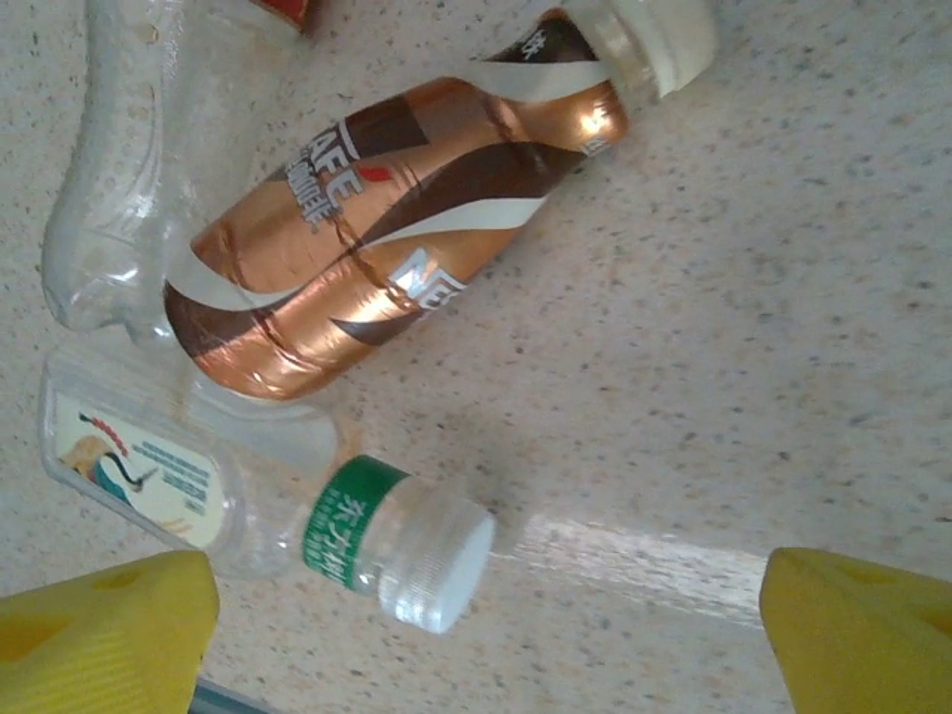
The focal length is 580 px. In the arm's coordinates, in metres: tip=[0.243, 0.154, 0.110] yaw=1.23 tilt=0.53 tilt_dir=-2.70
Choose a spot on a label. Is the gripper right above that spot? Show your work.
Label: at (159, 479)
Spot straight below the gripper: (605, 444)
Gap right in the picture ≈ -0.127 m
Gap up in the picture ≈ -0.009 m
Picture right, in the arm's axes = (cos(yaw), sin(yaw)) = (cos(1.23), sin(1.23)) = (0.334, 0.942)
Picture up, in the arm's axes = (-sin(yaw), cos(yaw)) = (-0.942, 0.334)
Move = gap right * picture right + gap up * picture up = -0.127 * (0.334, 0.942) + (-0.009) * (-0.942, 0.334) = (-0.034, -0.123) m
Goal = tip + move = (0.243, 0.154) + (-0.034, -0.123) = (0.209, 0.031) m
Length of the move = sqrt((-0.034)^2 + (-0.123)^2) = 0.128 m
Lined up (within 0.02 m)? 0.128 >= 0.02, so no
